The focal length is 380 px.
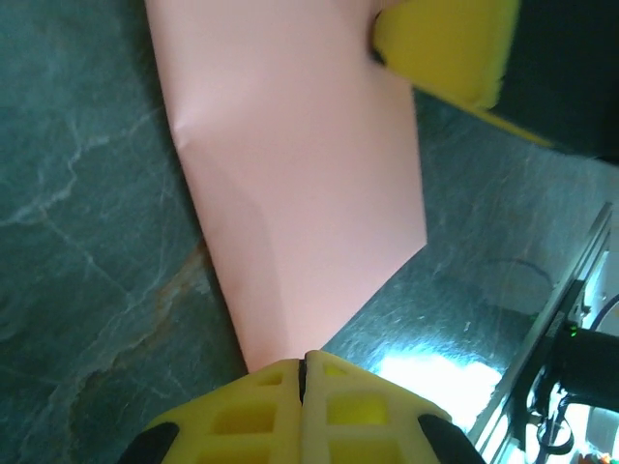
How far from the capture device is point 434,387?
0.187 metres

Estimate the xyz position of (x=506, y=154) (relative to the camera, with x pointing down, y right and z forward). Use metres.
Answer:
(-0.045, 0.114, 0.214)

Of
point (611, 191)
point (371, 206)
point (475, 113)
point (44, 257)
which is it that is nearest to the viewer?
point (44, 257)

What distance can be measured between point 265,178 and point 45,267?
0.164 ft

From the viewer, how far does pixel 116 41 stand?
67 mm

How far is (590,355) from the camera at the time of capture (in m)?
0.323

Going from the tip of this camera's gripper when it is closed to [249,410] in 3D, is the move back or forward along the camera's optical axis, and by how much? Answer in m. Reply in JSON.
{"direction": "back", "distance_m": 0.022}

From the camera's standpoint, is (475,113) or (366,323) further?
(366,323)

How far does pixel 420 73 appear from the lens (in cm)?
10.6

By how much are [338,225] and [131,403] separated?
7.2 centimetres

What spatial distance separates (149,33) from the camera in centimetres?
7.1

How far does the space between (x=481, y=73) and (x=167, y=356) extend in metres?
0.101

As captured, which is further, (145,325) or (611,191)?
(611,191)

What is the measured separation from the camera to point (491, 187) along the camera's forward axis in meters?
0.205

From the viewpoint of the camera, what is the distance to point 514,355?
0.285 metres

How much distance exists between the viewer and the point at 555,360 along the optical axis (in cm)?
33.5

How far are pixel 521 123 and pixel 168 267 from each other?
96 mm

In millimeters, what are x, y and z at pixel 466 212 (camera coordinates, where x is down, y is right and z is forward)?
(-10, 79, 185)

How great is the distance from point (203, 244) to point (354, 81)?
0.067 meters

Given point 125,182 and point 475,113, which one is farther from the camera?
point 475,113

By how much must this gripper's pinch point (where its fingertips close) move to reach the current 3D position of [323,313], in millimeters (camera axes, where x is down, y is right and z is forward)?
(-10, 5, 24)

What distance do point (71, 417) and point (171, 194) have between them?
0.046 meters

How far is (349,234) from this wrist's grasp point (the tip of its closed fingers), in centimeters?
4.6

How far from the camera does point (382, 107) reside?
0.412ft

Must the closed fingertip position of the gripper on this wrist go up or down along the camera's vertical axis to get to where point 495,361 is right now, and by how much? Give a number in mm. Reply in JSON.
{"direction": "down", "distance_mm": 51}

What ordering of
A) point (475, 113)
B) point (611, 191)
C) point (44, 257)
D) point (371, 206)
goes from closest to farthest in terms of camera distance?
1. point (44, 257)
2. point (475, 113)
3. point (371, 206)
4. point (611, 191)

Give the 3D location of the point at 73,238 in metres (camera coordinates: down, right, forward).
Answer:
(0.001, -0.041, 0.066)
